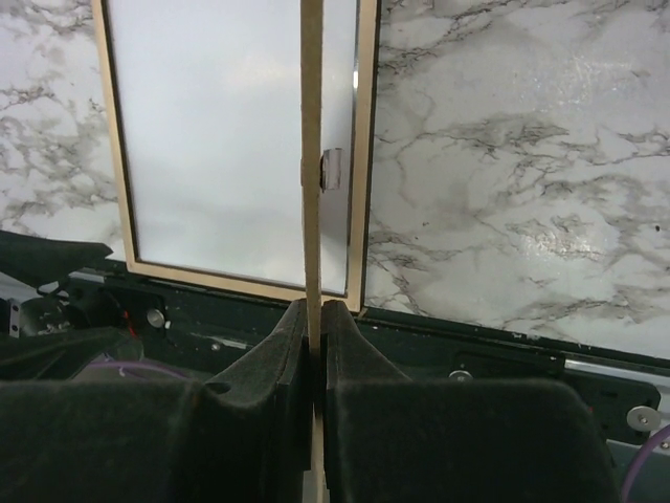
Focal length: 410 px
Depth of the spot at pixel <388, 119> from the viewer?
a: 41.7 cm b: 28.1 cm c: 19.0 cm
a
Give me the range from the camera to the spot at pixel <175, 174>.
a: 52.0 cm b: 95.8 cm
a
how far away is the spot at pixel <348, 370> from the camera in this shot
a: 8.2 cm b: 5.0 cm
a
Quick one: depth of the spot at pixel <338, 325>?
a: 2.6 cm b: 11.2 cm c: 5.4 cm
b
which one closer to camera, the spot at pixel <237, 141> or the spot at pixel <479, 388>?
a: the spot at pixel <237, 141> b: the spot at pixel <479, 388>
b
